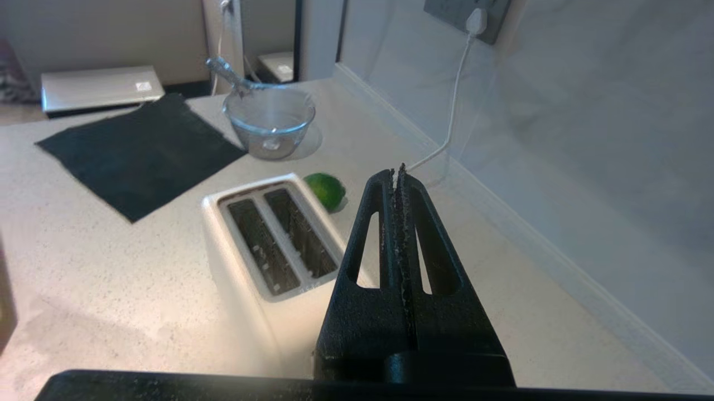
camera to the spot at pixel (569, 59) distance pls I'd estimate 20.0 in.
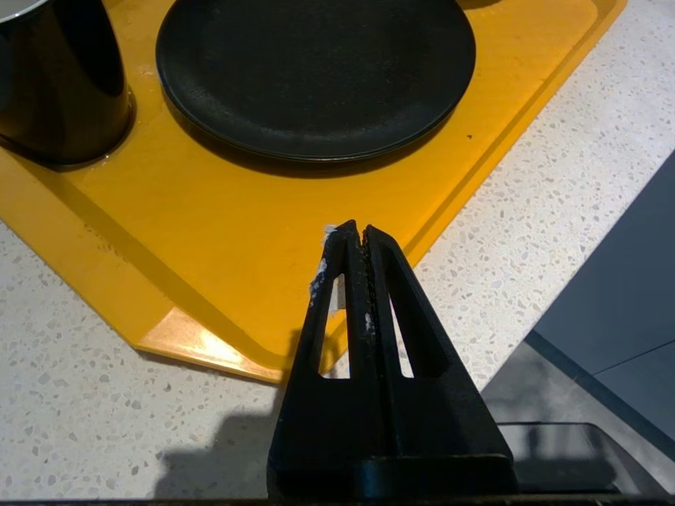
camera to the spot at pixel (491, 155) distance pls I'd estimate 11.0 in.
